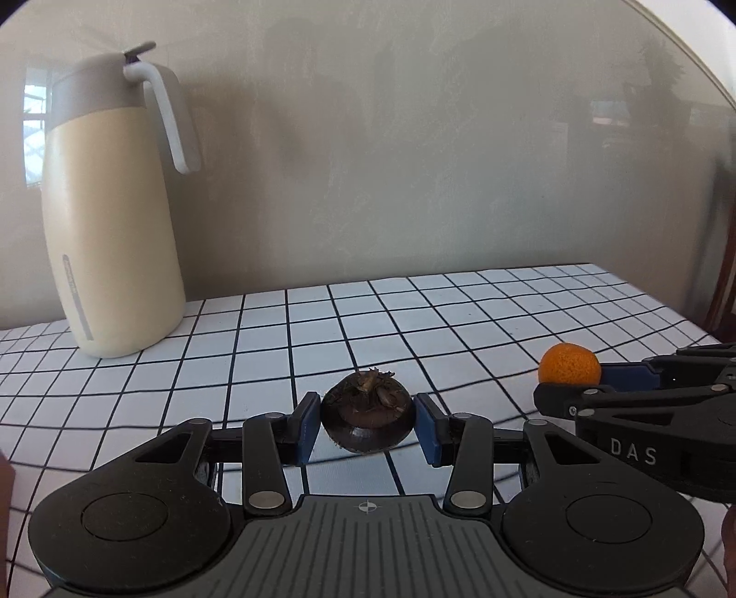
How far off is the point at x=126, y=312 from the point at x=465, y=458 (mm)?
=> The Euclidean distance from the point at x=465, y=458 to the point at x=126, y=312 measures 290mm.
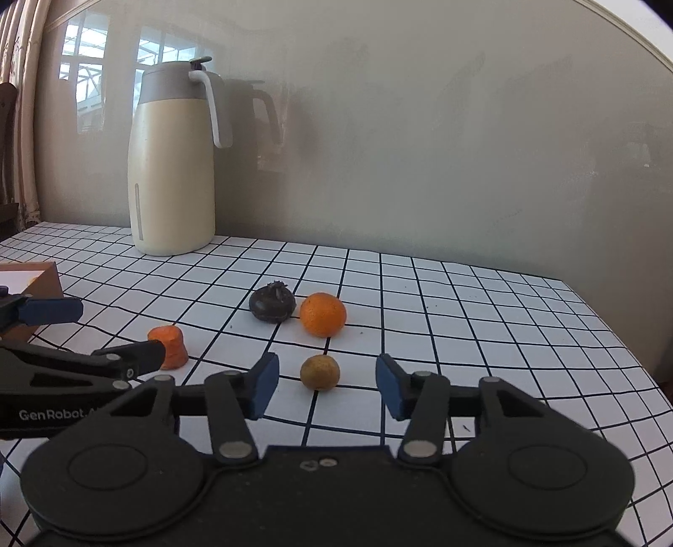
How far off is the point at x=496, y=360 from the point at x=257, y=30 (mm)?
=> The Euclidean distance from the point at x=257, y=30 to the point at x=496, y=360 measures 559mm.
